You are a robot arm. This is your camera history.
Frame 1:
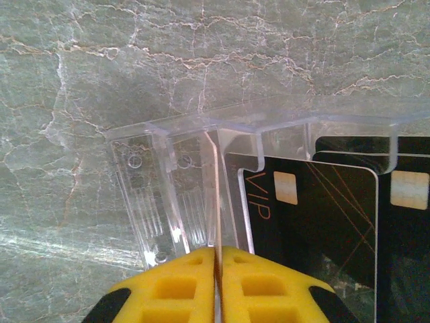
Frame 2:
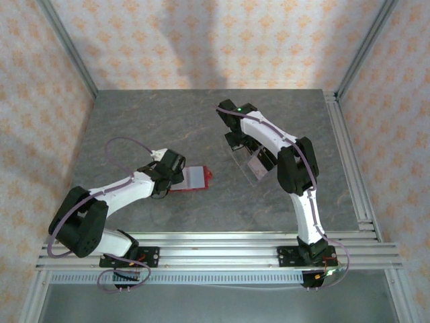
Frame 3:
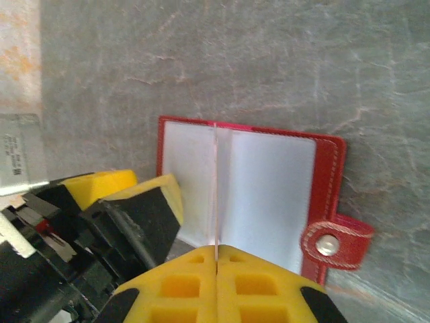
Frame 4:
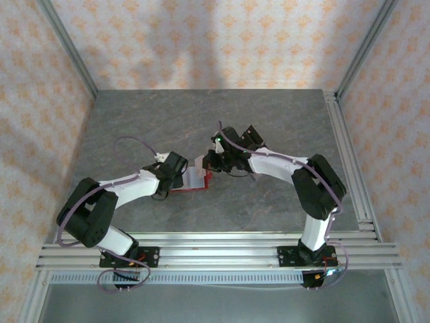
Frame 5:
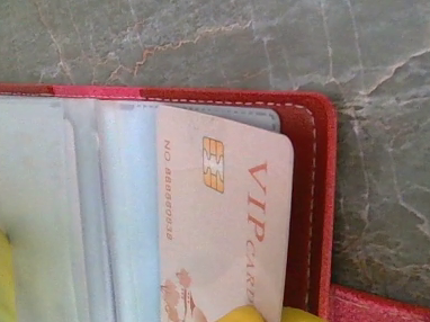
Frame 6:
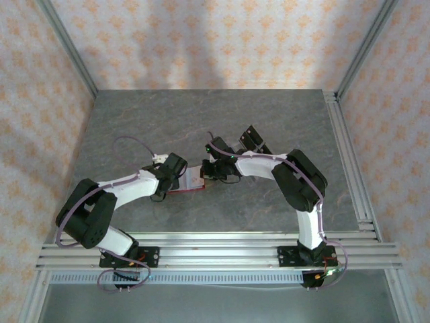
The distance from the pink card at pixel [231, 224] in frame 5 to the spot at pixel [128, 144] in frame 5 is 4 cm.
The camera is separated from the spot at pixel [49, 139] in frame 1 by 13 cm.
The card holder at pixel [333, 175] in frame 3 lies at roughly 14 cm from the camera.
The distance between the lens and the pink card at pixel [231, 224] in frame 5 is 9 cm.
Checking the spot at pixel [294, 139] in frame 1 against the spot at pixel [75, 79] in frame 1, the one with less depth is the spot at pixel [75, 79] in frame 1.
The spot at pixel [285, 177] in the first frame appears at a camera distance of 9 cm.
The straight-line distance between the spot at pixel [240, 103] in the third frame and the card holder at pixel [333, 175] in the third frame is 8 cm.
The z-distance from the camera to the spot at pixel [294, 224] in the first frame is 9 cm.
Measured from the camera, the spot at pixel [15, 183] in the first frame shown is 13 cm away.
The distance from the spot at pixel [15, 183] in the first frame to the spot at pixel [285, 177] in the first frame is 13 cm.
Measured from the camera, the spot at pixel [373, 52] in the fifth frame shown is 8 cm away.
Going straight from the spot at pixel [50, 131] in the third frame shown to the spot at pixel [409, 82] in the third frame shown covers 52 cm.
